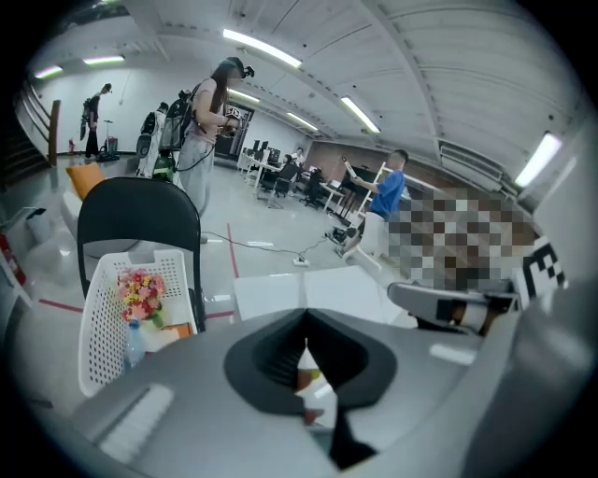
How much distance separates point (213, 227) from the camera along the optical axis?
149.0 cm

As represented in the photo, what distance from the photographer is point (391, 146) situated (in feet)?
10.667

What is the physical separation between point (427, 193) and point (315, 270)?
3225mm

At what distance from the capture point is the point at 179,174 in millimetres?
737

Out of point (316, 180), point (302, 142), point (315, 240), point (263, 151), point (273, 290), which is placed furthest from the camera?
point (302, 142)

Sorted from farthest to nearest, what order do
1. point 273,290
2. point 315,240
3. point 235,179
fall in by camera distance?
point 235,179 > point 315,240 > point 273,290

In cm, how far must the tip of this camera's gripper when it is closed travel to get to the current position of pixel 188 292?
31.3

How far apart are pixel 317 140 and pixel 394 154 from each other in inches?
206.71

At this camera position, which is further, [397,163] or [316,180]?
[316,180]

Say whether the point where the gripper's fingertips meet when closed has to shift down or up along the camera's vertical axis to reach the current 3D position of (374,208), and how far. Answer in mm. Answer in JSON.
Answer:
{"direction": "up", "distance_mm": 389}

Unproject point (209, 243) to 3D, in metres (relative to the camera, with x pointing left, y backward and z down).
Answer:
(0.931, -1.254, 0.049)

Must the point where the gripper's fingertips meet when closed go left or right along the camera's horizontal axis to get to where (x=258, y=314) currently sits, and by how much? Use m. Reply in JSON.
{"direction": "left", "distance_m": 0.175}

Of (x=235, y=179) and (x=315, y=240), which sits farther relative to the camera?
(x=235, y=179)

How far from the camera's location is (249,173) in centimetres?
370.3

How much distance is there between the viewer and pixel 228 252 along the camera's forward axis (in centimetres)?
127.1

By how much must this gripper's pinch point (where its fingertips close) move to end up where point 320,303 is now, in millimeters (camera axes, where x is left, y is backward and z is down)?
(-78, -530, 264)

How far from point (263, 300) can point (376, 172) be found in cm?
451.4

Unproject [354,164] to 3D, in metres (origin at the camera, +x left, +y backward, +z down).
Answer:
(-1.723, -4.260, -2.473)

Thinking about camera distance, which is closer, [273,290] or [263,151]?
[273,290]

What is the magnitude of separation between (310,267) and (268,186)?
1.818 m

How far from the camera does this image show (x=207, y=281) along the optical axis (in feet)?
3.013

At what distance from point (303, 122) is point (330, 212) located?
3.577 m

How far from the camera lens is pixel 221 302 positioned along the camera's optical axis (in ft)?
2.744

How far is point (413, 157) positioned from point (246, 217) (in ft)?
13.735

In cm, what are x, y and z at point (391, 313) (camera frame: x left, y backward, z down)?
(-55.8, -74.8, 47.8)

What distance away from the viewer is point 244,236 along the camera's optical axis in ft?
5.238

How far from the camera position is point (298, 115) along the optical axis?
3.785 meters
